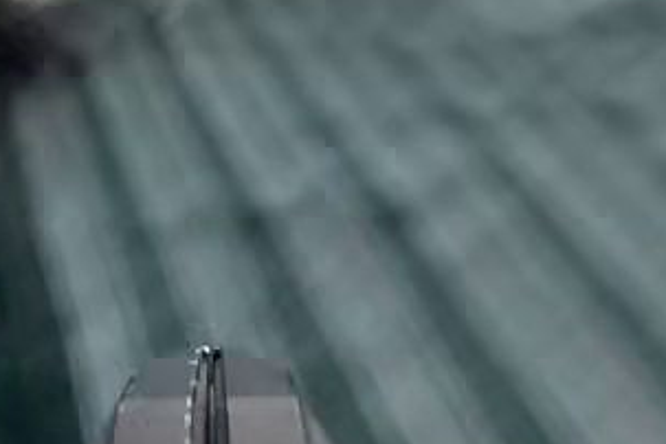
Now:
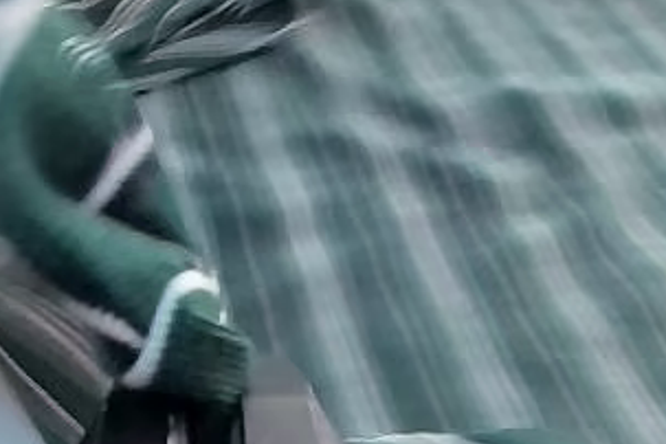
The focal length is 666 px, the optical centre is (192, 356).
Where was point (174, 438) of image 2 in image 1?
on the gripper
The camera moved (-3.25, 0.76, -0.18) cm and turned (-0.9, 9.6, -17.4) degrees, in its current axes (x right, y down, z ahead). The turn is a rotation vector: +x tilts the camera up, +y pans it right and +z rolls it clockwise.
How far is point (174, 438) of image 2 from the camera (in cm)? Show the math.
Match in image 1: it moves with the camera, so can't triangulate
Depth by eye ≈ 6.8 cm
